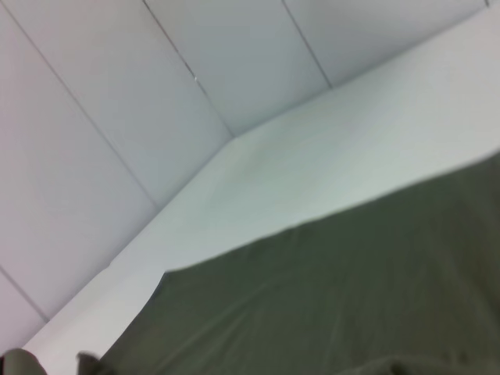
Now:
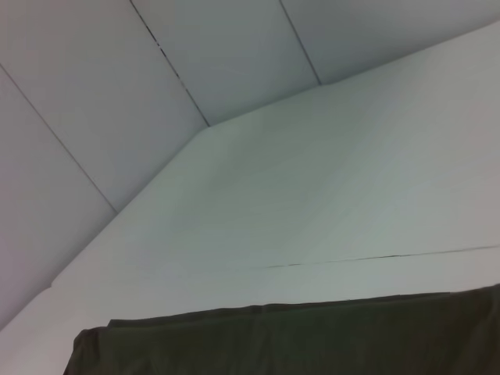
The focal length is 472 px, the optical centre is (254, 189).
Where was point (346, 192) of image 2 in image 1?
[355, 148]
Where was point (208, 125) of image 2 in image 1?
[233, 136]
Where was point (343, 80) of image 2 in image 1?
[349, 81]
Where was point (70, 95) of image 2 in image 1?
[118, 110]
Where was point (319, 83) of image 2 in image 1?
[330, 87]
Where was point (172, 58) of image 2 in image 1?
[200, 79]
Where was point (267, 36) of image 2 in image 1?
[282, 50]
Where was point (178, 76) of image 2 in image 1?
[205, 94]
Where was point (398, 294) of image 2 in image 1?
[396, 191]
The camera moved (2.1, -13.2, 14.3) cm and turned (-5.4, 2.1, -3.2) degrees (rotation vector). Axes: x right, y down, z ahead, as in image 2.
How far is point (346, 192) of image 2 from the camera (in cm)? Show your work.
Match in image 1: (355, 148)
Lens distortion: small
With the camera's turn undone = (355, 148) rotated by (5.4, -2.1, 3.2) degrees = (342, 108)
Shift in y = 108 - 192 = -84 px
Pixels from centre = 108 - 189 = -81 px
Depth = (focal length · move down - pixels from centre · move ahead) / shift = (472 · (-13.2) - (-81) · 14.3) / (-84) = (-6230.4 - (-1158.3)) / (-84) = -5072.1 / (-84) = 60.4 cm
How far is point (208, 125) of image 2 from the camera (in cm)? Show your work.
Match in image 1: (233, 136)
Lens distortion: small
With the camera's turn undone = (233, 136) rotated by (5.4, -2.1, 3.2) degrees = (219, 89)
Shift in y = 89 - 125 = -36 px
Pixels from centre = 89 - 189 = -100 px
Depth = (focal length · move down - pixels from centre · move ahead) / shift = (472 · (-13.2) - (-100) · 14.3) / (-36) = (-6230.4 - (-1430)) / (-36) = -4800.4 / (-36) = 133.3 cm
